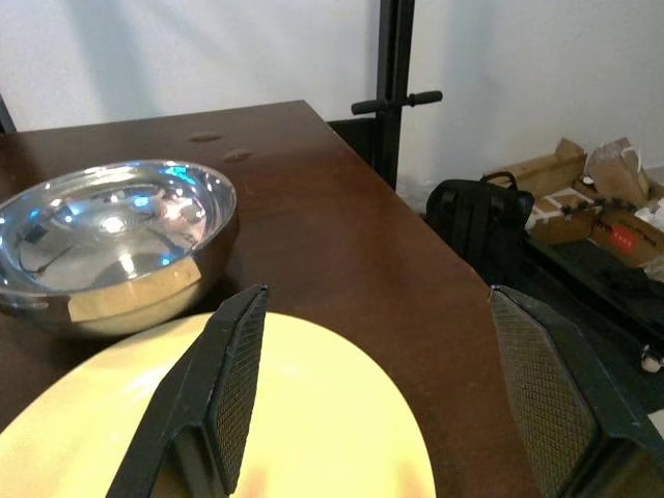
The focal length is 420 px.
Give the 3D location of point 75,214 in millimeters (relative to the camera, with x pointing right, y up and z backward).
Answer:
(-189, 23, -305)

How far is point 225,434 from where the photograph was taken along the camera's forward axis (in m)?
0.074

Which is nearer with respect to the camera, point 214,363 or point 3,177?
point 214,363

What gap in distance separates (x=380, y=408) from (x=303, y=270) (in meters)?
0.138

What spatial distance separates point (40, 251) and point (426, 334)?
0.851 feet

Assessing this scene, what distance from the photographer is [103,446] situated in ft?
0.672

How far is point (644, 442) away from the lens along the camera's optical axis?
66mm

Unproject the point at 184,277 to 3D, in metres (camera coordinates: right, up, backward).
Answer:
(-0.084, -0.018, -0.236)

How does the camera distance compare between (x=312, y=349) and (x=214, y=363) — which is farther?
(x=312, y=349)

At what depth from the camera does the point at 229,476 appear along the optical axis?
75 millimetres

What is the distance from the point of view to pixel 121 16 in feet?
3.005

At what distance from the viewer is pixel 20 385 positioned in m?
0.245

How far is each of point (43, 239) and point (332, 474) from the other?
24.4 centimetres

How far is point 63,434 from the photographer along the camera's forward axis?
204mm

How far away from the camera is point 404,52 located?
3.061 ft

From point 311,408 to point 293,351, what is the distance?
38 millimetres

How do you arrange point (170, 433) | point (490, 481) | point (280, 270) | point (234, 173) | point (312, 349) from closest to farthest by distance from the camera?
point (170, 433) < point (490, 481) < point (312, 349) < point (280, 270) < point (234, 173)

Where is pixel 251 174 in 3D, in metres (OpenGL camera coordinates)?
(-0.094, 0.081, -0.485)

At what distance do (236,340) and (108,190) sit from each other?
29.2cm

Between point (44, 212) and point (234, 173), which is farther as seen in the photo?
point (234, 173)

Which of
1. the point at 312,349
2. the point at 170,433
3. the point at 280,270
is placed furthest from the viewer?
the point at 280,270

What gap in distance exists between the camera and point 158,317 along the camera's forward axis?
0.245 m

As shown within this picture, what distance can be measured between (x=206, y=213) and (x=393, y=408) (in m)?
0.195
